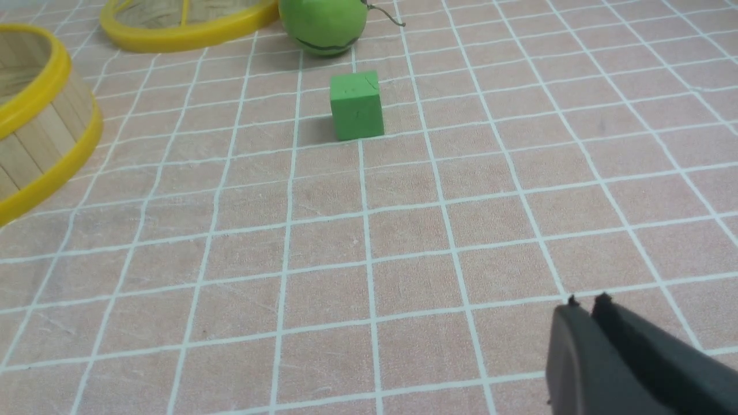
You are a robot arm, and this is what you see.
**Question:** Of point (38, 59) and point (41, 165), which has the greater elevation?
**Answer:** point (38, 59)

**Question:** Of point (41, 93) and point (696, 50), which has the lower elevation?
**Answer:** point (696, 50)

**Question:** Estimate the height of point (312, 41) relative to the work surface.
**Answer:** 2.5 cm

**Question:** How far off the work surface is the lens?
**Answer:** 22.1 cm

